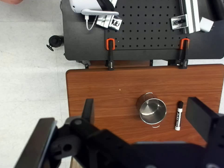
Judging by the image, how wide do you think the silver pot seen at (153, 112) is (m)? 0.12
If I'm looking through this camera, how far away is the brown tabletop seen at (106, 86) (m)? 0.64
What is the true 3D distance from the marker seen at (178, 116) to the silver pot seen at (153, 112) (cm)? 12
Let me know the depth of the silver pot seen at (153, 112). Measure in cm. 67
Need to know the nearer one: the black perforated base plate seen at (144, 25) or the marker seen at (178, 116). black perforated base plate
